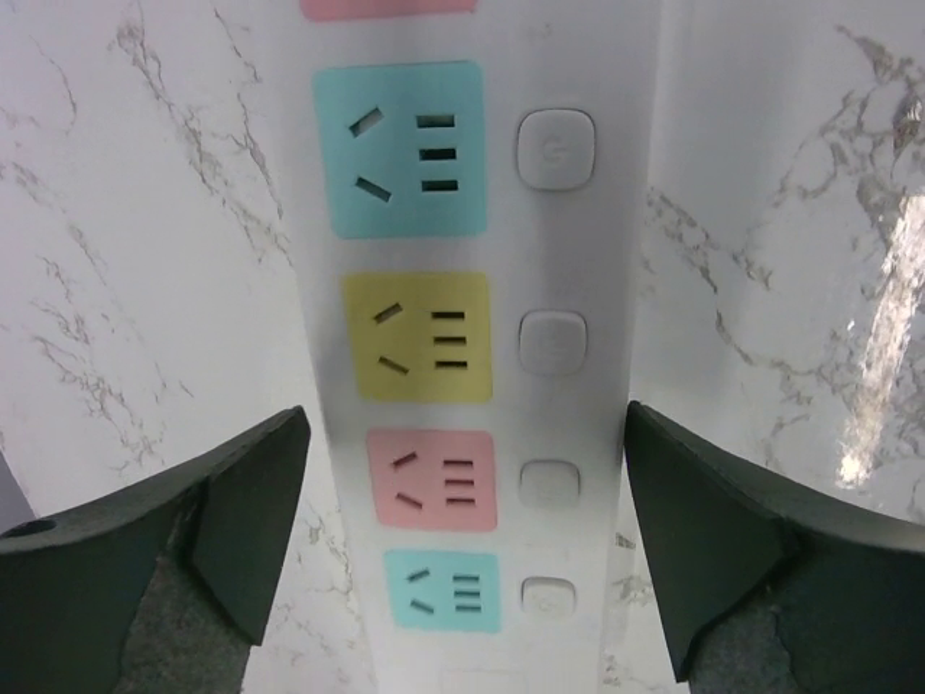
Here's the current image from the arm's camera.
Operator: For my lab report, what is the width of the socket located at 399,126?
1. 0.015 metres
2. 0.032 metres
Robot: 2
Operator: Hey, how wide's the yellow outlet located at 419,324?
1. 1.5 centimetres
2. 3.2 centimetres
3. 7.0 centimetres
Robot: 2
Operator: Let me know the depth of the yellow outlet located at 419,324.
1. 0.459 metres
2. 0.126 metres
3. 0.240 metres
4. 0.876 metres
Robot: 2
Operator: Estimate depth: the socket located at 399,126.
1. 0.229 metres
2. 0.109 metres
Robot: 2
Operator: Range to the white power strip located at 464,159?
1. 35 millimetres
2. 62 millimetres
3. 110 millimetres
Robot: 3
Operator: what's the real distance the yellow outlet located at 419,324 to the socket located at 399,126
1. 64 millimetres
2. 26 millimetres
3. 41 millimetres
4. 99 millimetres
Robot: 3
